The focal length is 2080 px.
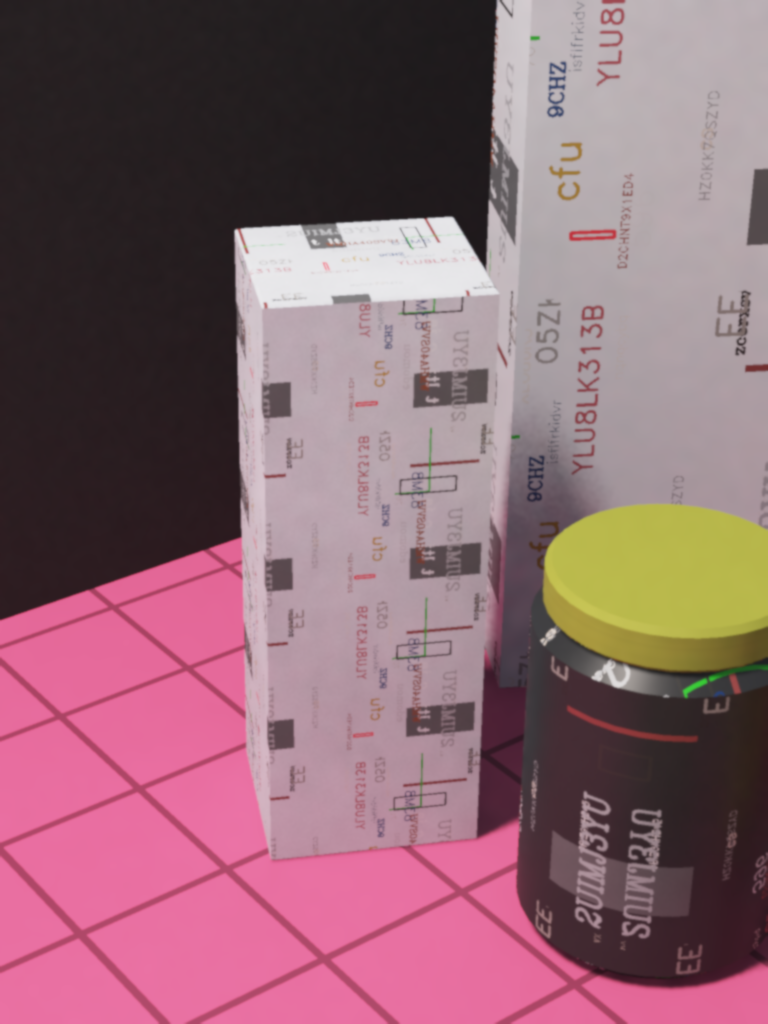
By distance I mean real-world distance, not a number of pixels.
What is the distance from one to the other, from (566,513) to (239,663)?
14.5cm

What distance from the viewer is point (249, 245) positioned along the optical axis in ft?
2.13

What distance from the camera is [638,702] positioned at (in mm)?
601

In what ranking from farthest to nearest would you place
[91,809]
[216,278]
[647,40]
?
[216,278] > [91,809] > [647,40]

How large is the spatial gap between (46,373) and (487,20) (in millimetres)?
240

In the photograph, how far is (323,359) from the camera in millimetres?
619

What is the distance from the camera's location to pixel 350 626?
66.5 cm

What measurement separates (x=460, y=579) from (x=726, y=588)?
0.09 metres

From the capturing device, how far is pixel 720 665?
0.60m

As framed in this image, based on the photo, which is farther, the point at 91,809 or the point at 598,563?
the point at 91,809

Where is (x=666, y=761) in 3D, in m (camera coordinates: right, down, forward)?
(0.083, 0.073, 0.608)

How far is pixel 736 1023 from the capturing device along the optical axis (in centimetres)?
63.8

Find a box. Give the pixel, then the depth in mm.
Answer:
[364, 528], 649 mm

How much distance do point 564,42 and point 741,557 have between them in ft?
0.60

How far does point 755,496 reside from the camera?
0.77 m

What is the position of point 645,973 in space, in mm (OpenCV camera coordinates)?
(81, 144, 647)

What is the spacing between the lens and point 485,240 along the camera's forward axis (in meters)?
0.92
